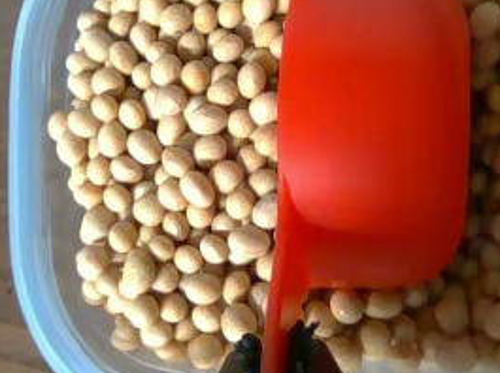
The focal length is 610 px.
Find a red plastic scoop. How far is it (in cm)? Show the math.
Position in the image: (372, 87)
Opposite edges: (280, 175), (466, 187)
Size in pixels = sqrt((466 - 280)**2 + (187 - 175)**2) = 186 px
True size ~ 3.2 cm
Distance = focal length * true size / size in pixels = 610 * 3.2 / 186 = 10.5 cm
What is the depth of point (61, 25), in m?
0.145
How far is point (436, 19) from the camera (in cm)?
10.2
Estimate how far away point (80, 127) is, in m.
0.142
